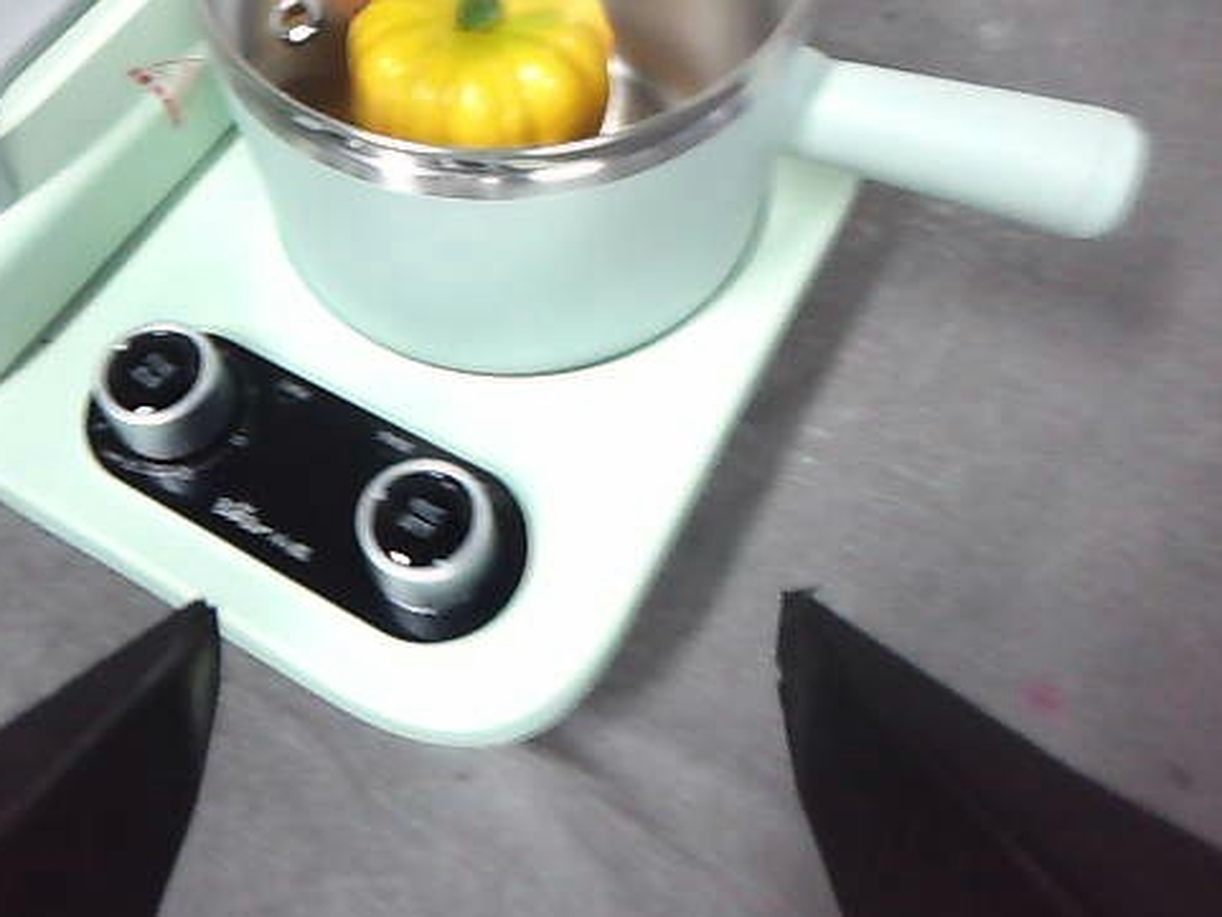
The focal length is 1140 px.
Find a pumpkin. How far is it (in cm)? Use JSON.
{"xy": [481, 44], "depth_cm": 32.1}
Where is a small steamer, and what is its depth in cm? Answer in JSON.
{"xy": [524, 247], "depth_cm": 27.4}
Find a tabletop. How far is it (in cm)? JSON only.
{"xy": [1086, 516], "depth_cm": 35.3}
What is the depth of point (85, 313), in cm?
34.0
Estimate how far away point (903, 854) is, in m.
0.09
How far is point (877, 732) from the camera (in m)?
0.09
